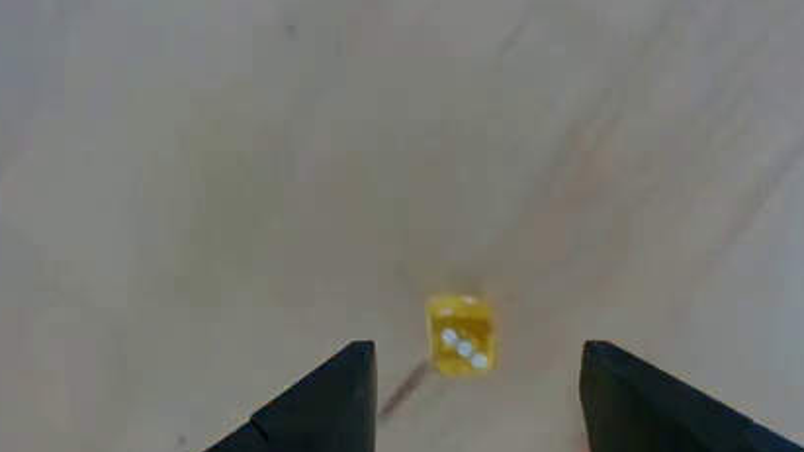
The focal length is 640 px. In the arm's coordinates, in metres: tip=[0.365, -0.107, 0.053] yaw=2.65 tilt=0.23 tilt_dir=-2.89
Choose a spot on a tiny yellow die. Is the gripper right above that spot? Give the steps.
Tiny yellow die: pixel (458, 314)
Where the gripper would land: (416, 287)
Gap right in the picture ≈ 0.007 m
Gap up in the picture ≈ -0.003 m
Picture right, in the arm's axes = (cos(yaw), sin(yaw)) = (cos(2.65), sin(2.65)) = (-0.882, 0.472)
Picture up, in the arm's axes = (-sin(yaw), cos(yaw)) = (-0.472, -0.882)
Move = gap right × picture right + gap up × picture up = 0.007 × (-0.882, 0.472) + (-0.003) × (-0.472, -0.882) = (-0.005, 0.006) m
Target = tip + move = (0.365, -0.107) + (-0.005, 0.006) = (0.360, -0.101) m
Length of the move = √((-0.005)² + 0.006²) = 0.008 m
Lined up (within 0.02 m)? 0.008 < 0.02, so yes
